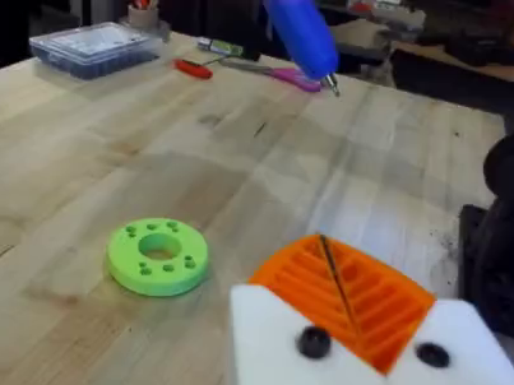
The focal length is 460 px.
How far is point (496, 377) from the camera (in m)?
0.105
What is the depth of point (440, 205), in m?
0.566
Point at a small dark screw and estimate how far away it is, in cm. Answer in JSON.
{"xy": [313, 343], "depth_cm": 10.9}
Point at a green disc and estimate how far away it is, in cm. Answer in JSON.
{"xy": [157, 247], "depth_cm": 42.8}
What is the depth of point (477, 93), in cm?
167.6
